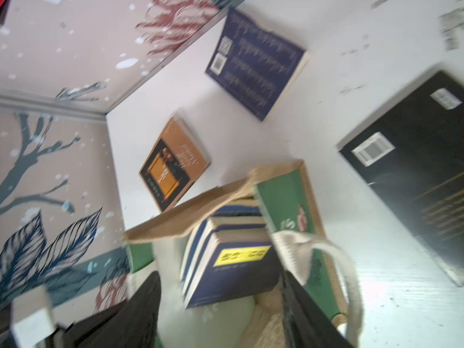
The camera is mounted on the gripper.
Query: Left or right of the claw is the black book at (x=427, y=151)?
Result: Right
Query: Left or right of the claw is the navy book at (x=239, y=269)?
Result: Right
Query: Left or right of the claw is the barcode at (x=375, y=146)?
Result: Right
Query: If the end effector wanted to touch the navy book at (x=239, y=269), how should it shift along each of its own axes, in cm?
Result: 2.6 cm right; 16.9 cm down; 13.9 cm forward
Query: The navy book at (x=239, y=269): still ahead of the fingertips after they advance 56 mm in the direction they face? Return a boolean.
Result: True
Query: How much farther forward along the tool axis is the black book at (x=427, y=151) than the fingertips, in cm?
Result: 17.7 cm
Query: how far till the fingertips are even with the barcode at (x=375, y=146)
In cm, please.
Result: 20.7 cm
